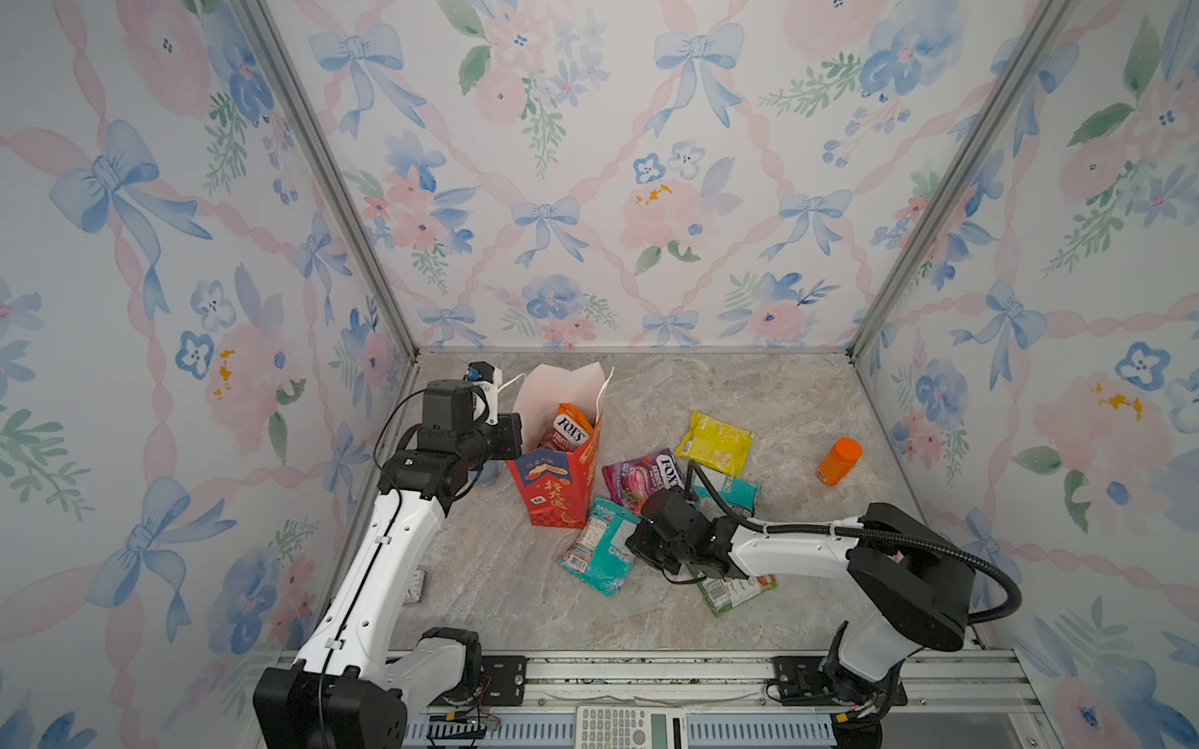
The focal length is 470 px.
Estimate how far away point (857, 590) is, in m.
0.85
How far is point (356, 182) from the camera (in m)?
0.92
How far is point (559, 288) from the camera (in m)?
1.13
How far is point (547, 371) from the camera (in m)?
0.83
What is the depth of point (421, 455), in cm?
54.4
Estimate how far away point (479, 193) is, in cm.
94.8
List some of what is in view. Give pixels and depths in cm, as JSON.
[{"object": "yellow chips snack bag", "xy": [709, 443], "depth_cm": 100.9}, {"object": "small square clock", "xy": [413, 594], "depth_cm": 81.5}, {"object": "orange plastic bottle", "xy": [843, 454], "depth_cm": 91.5}]
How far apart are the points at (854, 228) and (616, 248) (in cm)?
51.7
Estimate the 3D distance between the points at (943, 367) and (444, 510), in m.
1.00
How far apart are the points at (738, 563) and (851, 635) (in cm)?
18.1
